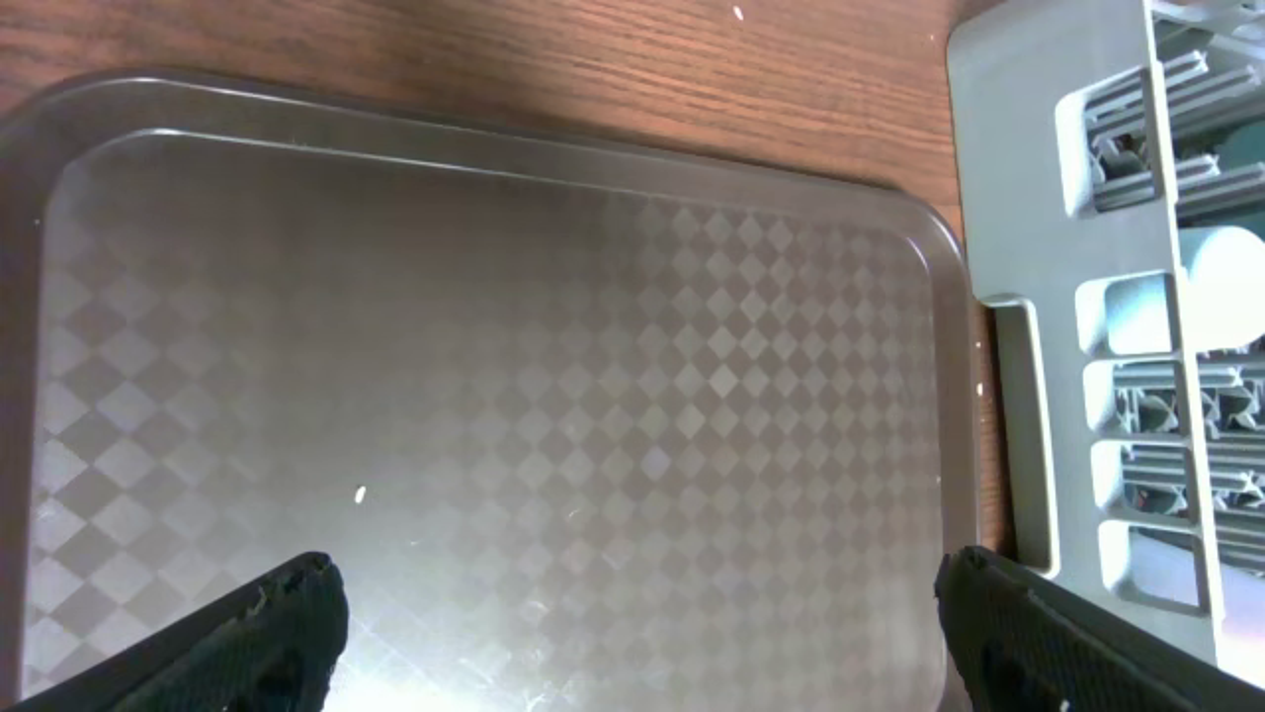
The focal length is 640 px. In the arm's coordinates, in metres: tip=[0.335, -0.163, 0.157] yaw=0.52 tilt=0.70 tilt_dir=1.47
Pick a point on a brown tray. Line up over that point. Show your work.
Brown tray: pixel (550, 372)
Where the gripper would land: (442, 481)
Error right in the image ≈ 0.041 m
Error up in the image ≈ 0.043 m
Image right, in the arm's axes = (cos(yaw), sin(yaw)) = (cos(0.52), sin(0.52)) = (0.868, 0.497)
Image up, in the arm's axes = (-sin(yaw), cos(yaw)) = (-0.497, 0.868)
Move = error right * image right + error up * image up = 0.041 * (0.868, 0.497) + 0.043 * (-0.497, 0.868) = (0.014, 0.058) m
Target = tip + move = (0.335, -0.163) + (0.014, 0.058) = (0.349, -0.105) m
Length of the move = sqrt(0.014^2 + 0.058^2) = 0.060 m
Lined up already (within 0.02 m)? 0.060 >= 0.02, so no
